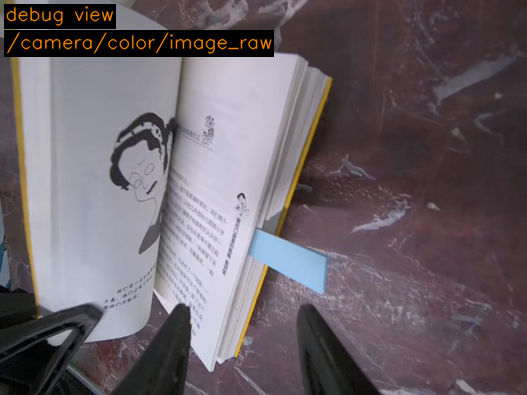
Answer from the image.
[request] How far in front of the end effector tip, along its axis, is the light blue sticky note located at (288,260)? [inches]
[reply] 1.7 in
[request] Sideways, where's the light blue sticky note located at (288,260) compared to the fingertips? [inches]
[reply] right by 1.0 in
